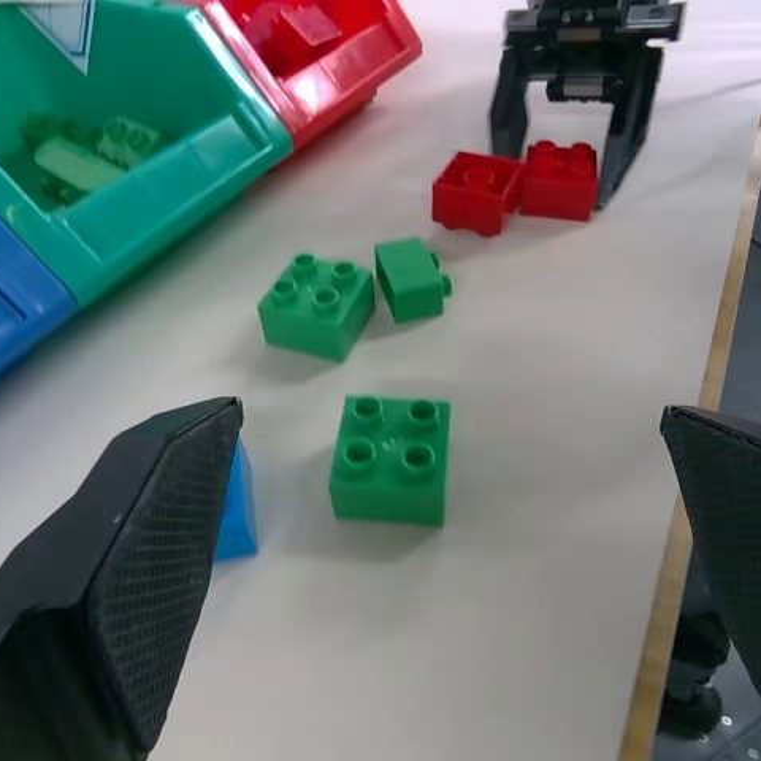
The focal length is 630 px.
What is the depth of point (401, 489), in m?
0.163
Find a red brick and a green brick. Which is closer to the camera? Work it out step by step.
Red brick: at (558, 178), depth ≈ 26.3 cm
Green brick: at (390, 458), depth ≈ 17.0 cm
Compare the depths: 17.0 < 26.3
Closer: green brick
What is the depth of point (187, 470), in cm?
7.9
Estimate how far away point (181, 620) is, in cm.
7.6
